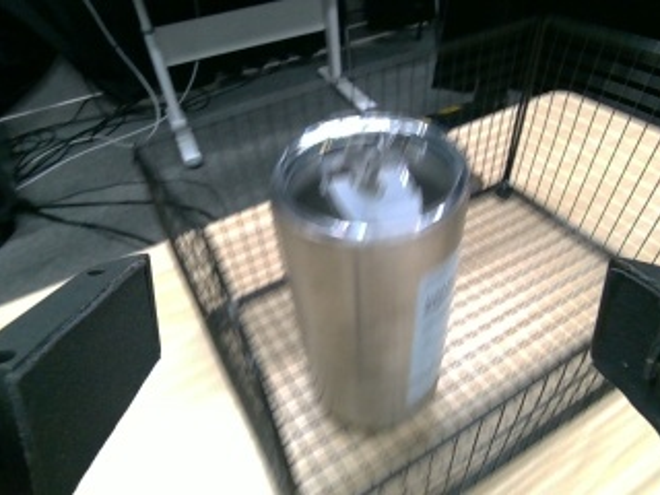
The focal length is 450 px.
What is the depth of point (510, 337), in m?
0.327
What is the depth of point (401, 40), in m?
2.326
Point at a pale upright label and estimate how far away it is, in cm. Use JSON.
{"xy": [432, 326], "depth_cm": 21.9}
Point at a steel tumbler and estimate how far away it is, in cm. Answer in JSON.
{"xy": [372, 269], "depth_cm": 17.6}
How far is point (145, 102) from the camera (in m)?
1.985
